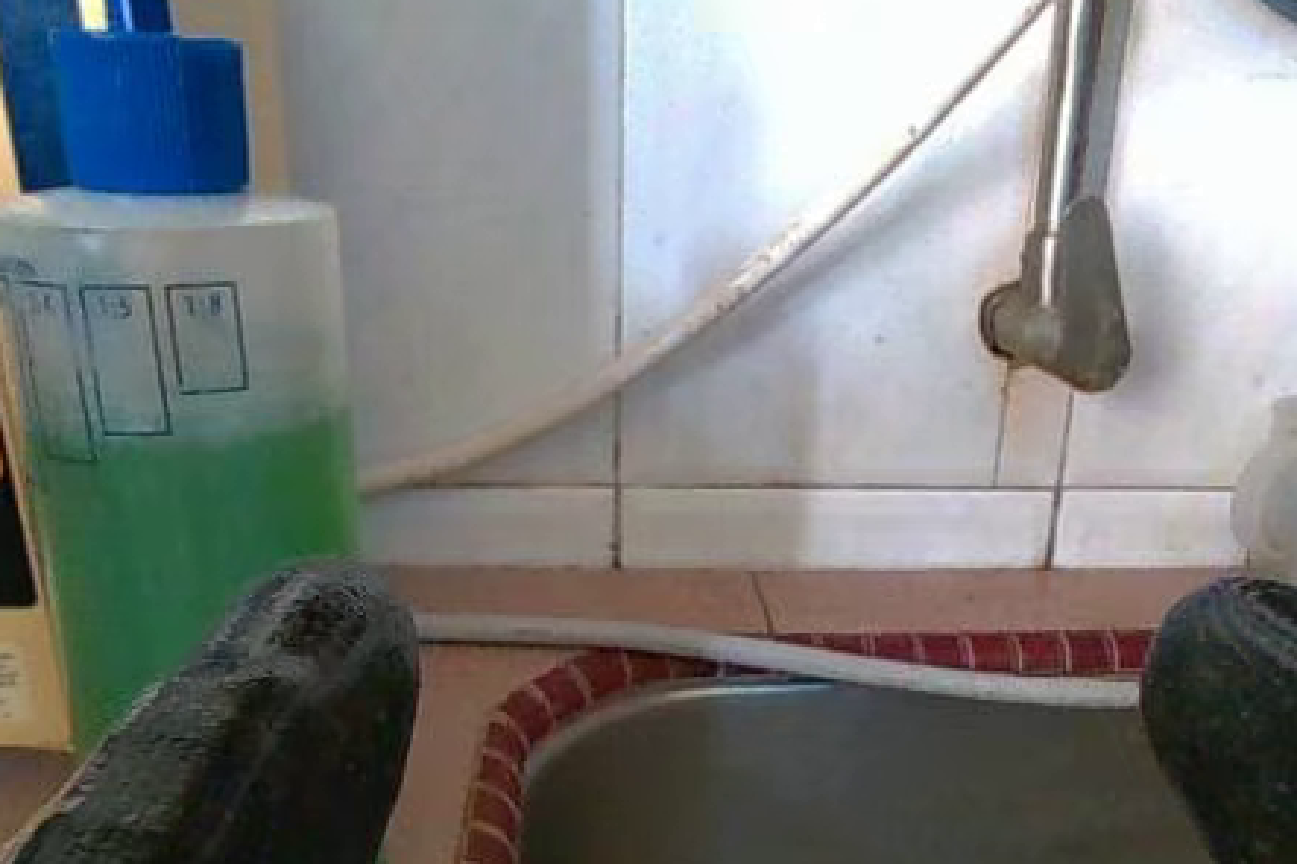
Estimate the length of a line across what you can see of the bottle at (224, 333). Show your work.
True span: about 5.4 cm
Edge pixels: (19, 369), (342, 314)
Apparent span = sqrt((342 - 19)^2 + (369 - 314)^2) = 328 px
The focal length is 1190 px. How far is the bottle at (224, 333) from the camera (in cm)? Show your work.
Depth = focal length * true span / apparent span = 1190 * 5.4 / 328 = 19.6 cm
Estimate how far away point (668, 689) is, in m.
0.418
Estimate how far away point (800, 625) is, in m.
0.456
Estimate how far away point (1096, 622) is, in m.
0.470
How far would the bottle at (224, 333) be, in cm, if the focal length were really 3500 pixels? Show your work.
Depth = focal length * true span / apparent span = 3500 * 5.4 / 328 = 57.6 cm
